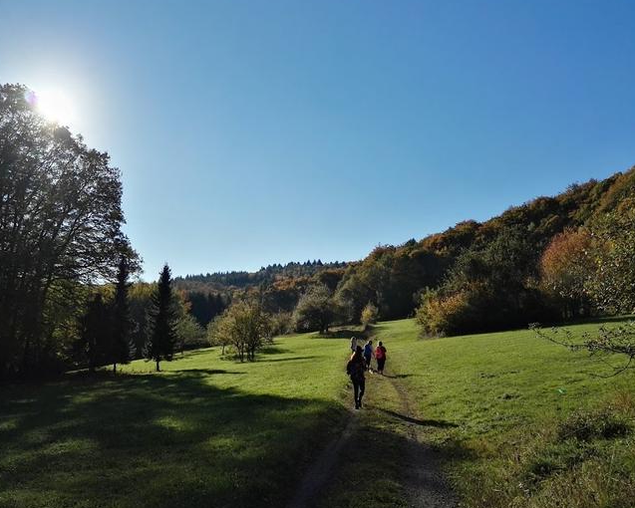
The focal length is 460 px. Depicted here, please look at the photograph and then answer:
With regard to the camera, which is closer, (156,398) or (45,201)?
(156,398)

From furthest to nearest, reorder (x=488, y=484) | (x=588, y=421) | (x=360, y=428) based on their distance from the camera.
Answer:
(x=360, y=428) > (x=588, y=421) > (x=488, y=484)

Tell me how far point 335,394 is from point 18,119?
3125 centimetres

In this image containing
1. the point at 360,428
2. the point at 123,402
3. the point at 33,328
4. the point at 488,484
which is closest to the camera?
the point at 488,484

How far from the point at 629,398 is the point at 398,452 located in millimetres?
7011

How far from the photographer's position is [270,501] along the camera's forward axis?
32.3 ft

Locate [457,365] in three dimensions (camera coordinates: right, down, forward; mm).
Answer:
(8967, 7144, 30300)

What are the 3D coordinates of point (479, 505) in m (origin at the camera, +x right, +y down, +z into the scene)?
(3.13, 4.85, 9.17)

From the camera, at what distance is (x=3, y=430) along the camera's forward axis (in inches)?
721

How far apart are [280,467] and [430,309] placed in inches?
2115

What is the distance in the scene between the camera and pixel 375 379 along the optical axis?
97.0ft

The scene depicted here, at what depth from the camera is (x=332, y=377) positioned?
2966 centimetres

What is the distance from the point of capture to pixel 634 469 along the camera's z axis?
28.8 ft

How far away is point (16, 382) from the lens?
35.3m

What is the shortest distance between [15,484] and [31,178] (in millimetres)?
30140

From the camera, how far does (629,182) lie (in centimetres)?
1240

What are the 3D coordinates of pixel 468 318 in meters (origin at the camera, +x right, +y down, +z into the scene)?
(18.80, 8.02, 58.77)

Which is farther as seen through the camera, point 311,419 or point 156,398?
point 156,398

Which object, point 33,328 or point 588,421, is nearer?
point 588,421

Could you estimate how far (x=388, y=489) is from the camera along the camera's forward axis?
411 inches

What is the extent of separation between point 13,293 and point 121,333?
53.3ft

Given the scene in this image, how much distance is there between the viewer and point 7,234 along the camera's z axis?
34669 mm

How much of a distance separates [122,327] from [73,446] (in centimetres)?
3718
